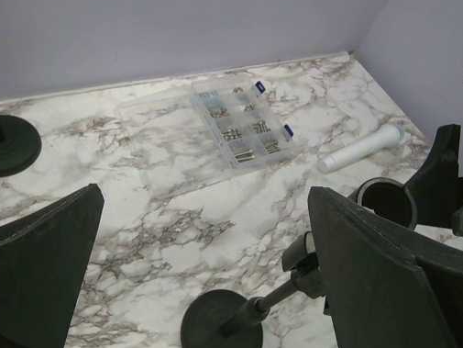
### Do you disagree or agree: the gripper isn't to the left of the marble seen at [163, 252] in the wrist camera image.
agree

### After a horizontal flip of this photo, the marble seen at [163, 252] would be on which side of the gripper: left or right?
right

